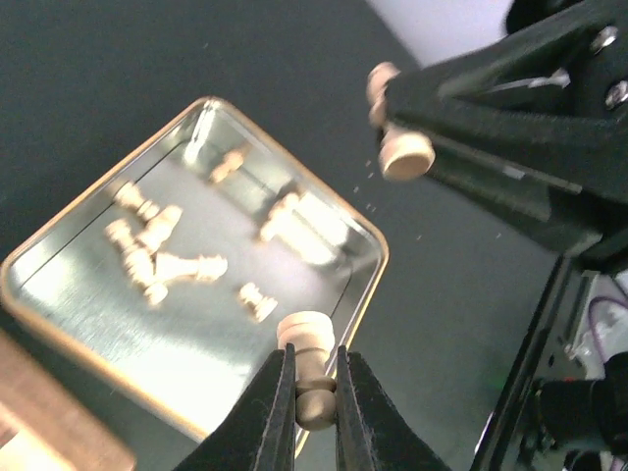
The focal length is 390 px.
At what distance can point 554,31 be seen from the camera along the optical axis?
11.4 cm

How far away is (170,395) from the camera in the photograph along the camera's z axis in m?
0.239

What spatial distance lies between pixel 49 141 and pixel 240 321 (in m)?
0.181

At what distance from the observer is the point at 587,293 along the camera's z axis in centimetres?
52.4

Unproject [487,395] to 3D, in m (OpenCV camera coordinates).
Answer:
(0.168, 0.154, 0.372)

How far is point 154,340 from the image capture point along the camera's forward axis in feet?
0.806

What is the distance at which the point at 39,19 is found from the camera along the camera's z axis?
11.38 inches

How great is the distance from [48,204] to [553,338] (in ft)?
1.665

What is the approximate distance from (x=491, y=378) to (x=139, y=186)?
0.367 m

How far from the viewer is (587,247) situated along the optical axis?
5.02 inches

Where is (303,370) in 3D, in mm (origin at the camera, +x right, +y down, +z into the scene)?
(-3, 33, 95)

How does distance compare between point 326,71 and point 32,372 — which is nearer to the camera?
point 32,372

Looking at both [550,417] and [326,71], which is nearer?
[550,417]

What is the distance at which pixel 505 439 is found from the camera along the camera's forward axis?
1.149ft

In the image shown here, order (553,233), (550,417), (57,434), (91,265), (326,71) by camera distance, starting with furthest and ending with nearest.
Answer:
(326,71), (550,417), (91,265), (57,434), (553,233)

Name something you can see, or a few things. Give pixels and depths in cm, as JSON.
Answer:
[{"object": "tin", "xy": [368, 280], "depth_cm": 29.7}, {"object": "pale pawn", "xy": [305, 339], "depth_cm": 10.1}]

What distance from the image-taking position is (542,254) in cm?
51.2

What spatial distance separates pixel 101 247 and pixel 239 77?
0.209 meters
